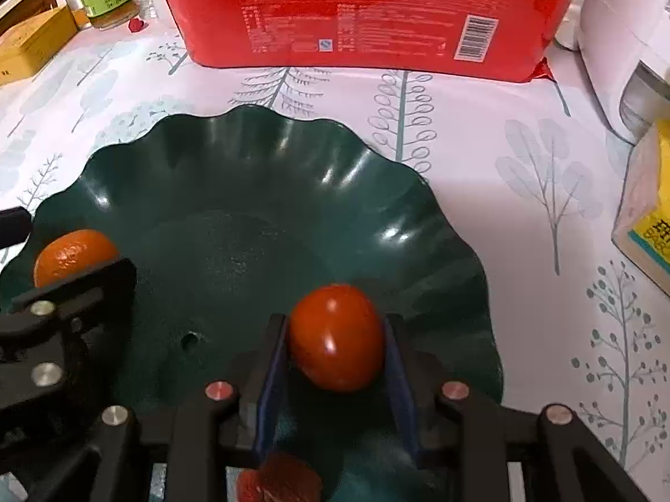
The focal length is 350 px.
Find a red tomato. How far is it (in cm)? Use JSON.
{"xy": [336, 346], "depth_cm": 10.2}
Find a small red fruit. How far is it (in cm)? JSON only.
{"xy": [279, 493], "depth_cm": 8.9}
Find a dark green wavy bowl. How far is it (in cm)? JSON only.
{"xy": [277, 158], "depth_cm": 17.1}
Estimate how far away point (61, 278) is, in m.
0.109
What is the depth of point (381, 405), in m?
0.122
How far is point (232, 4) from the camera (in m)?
0.181
